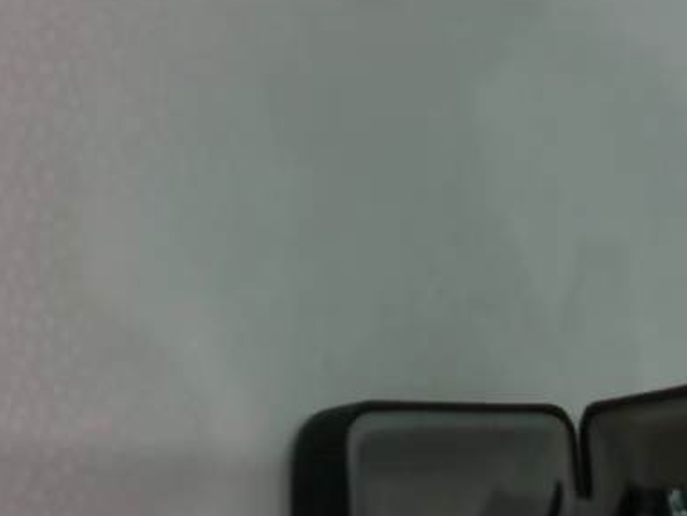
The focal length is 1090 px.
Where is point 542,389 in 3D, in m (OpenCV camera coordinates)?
(0.044, 0.029, 0.240)

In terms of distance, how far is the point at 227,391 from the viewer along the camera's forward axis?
7.47 inches

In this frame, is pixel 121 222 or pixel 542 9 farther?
pixel 542 9

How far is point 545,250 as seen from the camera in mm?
250

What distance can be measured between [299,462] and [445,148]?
81 mm

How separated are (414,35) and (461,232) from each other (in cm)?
4.4

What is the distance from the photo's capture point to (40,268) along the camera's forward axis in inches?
6.83

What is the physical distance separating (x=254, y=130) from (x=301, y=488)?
66 millimetres

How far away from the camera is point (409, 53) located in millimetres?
236

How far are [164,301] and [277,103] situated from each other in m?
0.047

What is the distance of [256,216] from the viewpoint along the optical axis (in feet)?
0.664

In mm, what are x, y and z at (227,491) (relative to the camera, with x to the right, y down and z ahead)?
(-20, 40, 186)

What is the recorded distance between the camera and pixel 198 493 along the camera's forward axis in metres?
0.182

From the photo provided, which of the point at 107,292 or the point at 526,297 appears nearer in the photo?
the point at 107,292

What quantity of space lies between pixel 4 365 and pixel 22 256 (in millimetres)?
17

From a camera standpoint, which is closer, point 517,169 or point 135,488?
point 135,488

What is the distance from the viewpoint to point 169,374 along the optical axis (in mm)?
183

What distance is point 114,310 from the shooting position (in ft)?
0.590

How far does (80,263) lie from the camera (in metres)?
0.178

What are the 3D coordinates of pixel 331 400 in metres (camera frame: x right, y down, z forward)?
(-0.002, 0.026, 0.202)

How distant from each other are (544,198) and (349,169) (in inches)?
2.30
